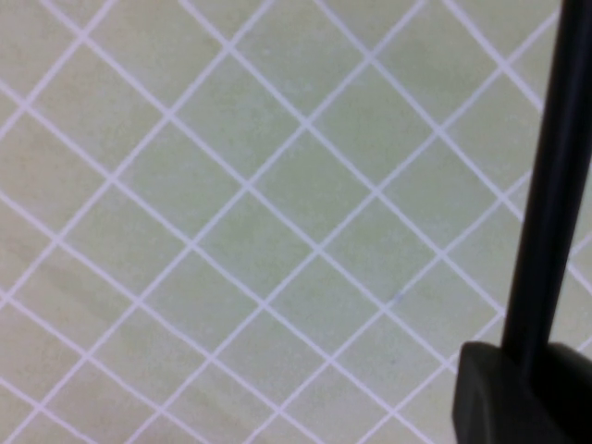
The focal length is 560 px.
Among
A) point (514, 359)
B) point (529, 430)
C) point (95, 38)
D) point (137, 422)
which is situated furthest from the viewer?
point (137, 422)

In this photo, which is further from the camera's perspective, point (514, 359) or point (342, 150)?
point (342, 150)

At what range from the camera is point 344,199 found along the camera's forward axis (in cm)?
27.3

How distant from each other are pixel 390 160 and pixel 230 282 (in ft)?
0.325

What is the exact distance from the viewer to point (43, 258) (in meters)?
0.270

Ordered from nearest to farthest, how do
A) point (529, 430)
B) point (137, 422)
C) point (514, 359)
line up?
point (529, 430), point (514, 359), point (137, 422)

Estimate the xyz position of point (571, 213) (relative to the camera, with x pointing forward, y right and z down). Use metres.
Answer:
(0.107, 0.052, -0.004)

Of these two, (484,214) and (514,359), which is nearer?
(514,359)

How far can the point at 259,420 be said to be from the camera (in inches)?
12.16

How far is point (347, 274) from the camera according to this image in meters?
0.285

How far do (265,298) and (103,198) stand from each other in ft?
0.302

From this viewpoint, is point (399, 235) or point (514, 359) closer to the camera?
point (514, 359)

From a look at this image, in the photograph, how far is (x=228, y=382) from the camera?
0.983 feet

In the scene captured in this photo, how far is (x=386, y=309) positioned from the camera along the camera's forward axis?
293mm

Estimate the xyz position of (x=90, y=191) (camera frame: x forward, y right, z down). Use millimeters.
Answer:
(262, -95, -20)

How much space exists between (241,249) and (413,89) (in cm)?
11.1

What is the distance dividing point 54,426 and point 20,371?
0.036 metres

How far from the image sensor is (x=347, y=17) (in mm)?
248

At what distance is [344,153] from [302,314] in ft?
0.284

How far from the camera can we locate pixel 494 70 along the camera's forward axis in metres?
0.262

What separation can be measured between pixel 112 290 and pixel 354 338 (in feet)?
0.413

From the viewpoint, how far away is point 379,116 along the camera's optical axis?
262 millimetres

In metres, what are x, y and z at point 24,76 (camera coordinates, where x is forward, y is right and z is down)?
(0.245, -0.117, -0.068)
